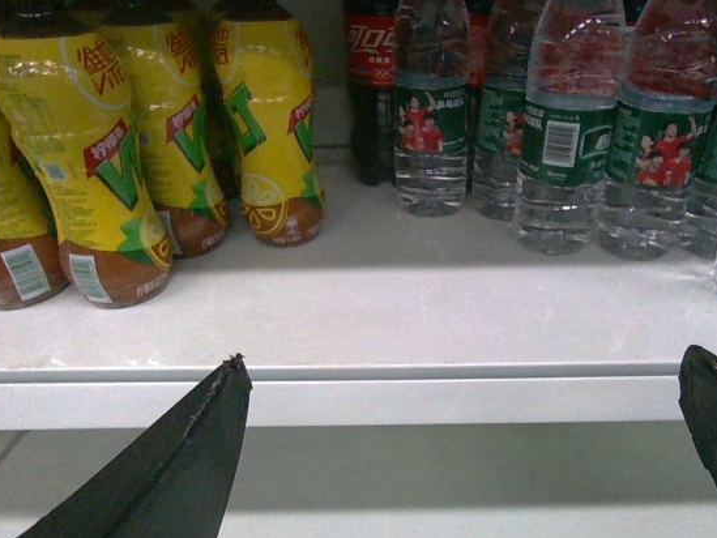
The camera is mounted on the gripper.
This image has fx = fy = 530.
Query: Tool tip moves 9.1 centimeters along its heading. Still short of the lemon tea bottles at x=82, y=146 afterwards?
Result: Yes
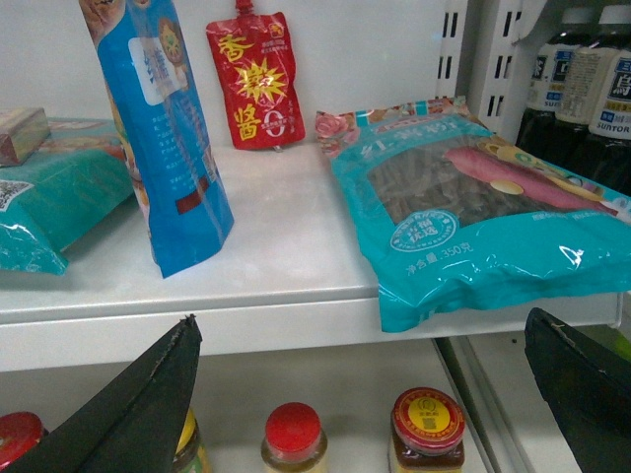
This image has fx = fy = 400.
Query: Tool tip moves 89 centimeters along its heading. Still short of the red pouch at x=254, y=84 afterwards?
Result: No
